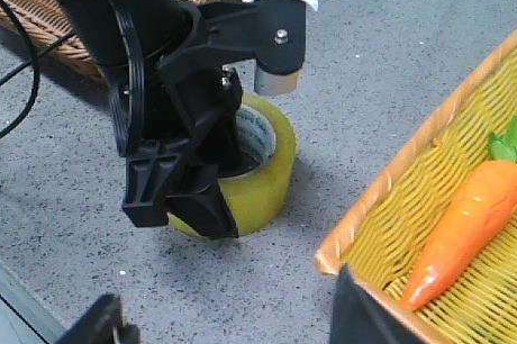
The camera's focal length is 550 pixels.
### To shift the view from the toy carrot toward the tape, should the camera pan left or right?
left

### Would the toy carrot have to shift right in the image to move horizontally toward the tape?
no

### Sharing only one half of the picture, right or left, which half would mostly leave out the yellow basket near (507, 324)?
left

